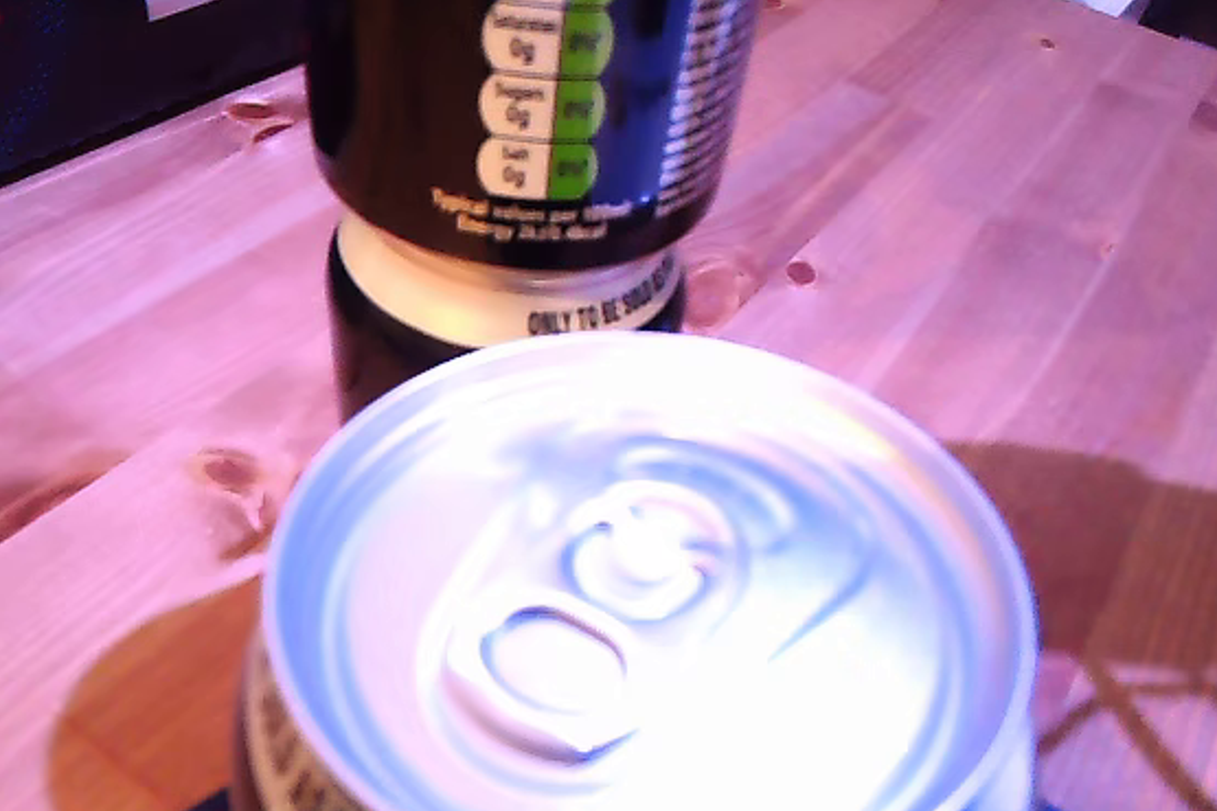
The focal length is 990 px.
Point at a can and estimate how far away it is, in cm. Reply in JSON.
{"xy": [516, 123], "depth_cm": 12.7}
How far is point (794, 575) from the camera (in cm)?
8.4
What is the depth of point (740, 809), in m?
0.07
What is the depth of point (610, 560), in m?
0.09
